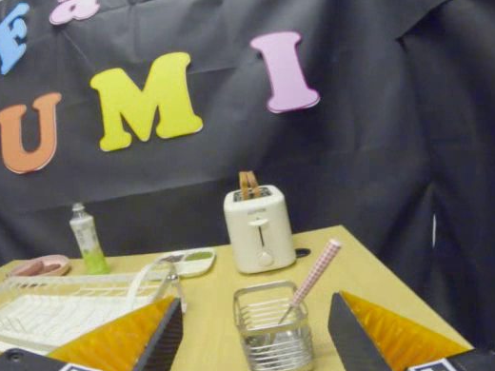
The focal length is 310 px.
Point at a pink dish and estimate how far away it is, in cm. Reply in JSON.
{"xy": [42, 266], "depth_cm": 71.3}
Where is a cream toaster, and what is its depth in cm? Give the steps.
Pixel: (258, 228)
Opposite edges: (229, 234), (290, 223)
Span in pixels = sqrt((290 - 229)^2 + (234 - 223)^2) = 62 px
Actual span: about 12.0 cm
Depth = focal length * actual span / span in pixels = 310 * 12.0 / 62 = 60.0 cm
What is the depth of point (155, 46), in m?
0.855
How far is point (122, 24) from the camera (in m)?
0.840
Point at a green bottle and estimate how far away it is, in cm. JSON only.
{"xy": [87, 240], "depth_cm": 64.8}
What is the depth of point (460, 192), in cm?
73.2
